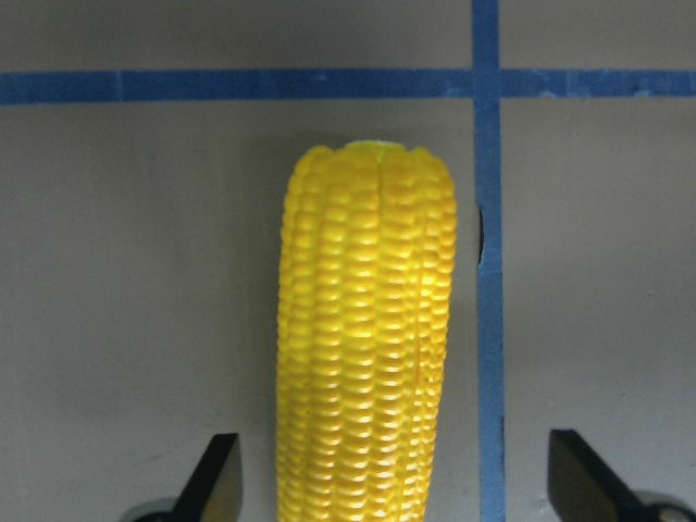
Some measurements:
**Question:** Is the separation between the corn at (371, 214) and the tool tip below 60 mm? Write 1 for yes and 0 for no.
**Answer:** 0

